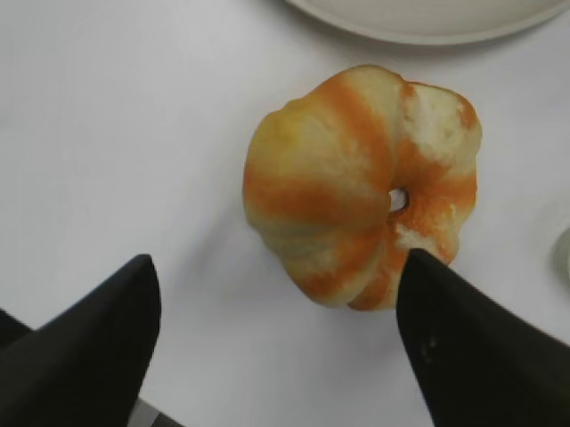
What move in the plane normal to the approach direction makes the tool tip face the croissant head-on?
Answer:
Right 0.9 in and up 0.8 in
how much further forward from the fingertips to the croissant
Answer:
0.8 in
